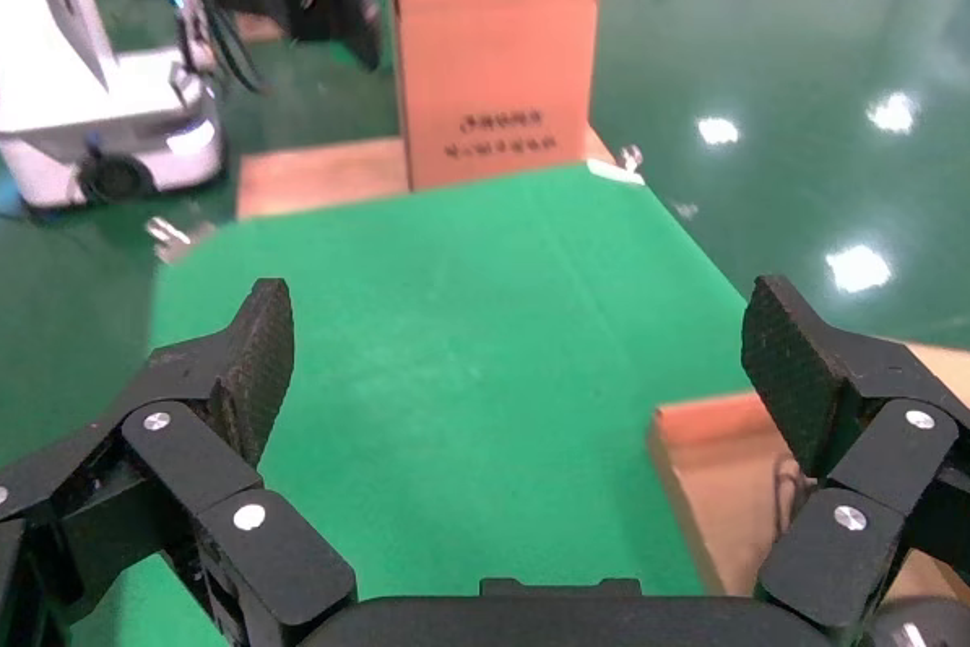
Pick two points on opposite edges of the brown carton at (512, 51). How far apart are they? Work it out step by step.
Actual span ≈ 39.5 cm
Endpoints: (400, 61), (594, 44)
Span in pixels = √((594 − 400)² + (61 − 44)²) = 195 px
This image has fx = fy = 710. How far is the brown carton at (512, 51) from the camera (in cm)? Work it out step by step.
Depth = focal length × actual span / span in pixels = 710 × 39.5 / 195 = 143.8 cm
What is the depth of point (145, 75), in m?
2.076
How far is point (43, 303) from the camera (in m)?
1.785
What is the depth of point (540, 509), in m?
0.535
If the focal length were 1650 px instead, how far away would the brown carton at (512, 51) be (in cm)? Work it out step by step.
Depth = focal length × actual span / span in pixels = 1650 × 39.5 / 195 = 334.2 cm
